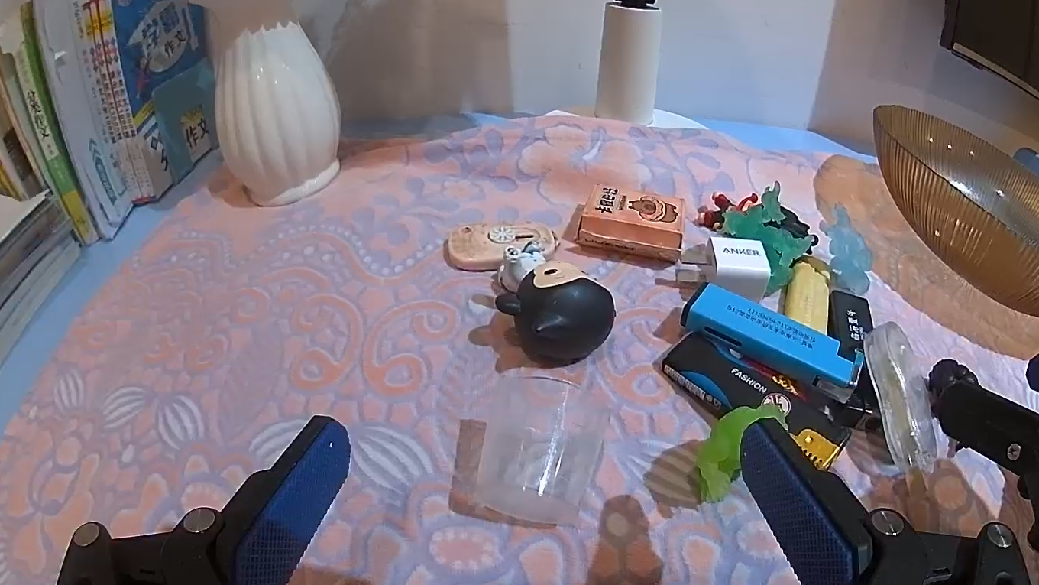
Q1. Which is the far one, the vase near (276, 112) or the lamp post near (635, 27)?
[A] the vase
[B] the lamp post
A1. B

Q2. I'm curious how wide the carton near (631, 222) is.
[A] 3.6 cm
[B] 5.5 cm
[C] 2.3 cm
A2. B

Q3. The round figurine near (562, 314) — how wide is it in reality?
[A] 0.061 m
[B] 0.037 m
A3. B

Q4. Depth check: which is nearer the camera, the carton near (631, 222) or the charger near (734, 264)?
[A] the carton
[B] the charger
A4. B

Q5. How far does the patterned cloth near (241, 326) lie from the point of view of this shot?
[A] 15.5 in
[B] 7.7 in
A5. B

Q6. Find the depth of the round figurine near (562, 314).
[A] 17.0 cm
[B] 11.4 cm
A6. A

